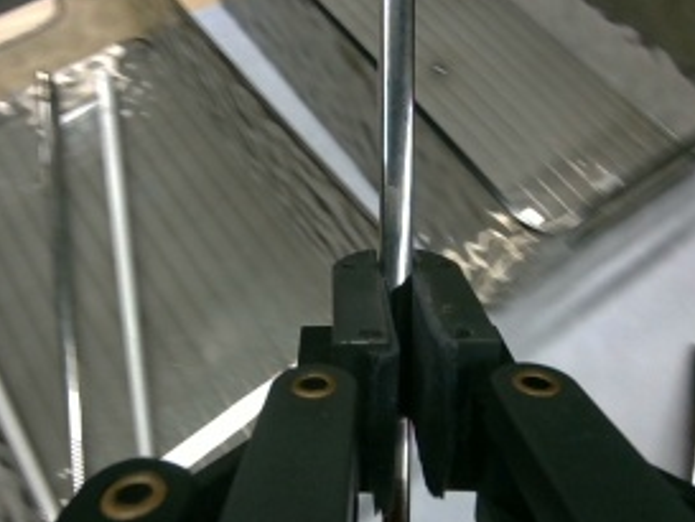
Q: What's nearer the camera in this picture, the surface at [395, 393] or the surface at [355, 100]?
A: In the comparison between the surface at [395, 393] and the surface at [355, 100], the closer to the camera is the surface at [395, 393].
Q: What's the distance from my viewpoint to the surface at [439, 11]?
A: The scene depth at the surface at [439, 11] is 0.330 m.
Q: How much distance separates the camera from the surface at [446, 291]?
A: The distance between the lens and the surface at [446, 291] is 0.092 m.
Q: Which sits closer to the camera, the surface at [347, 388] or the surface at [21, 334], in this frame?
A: Between the surface at [347, 388] and the surface at [21, 334], the lens is nearest to the surface at [347, 388].
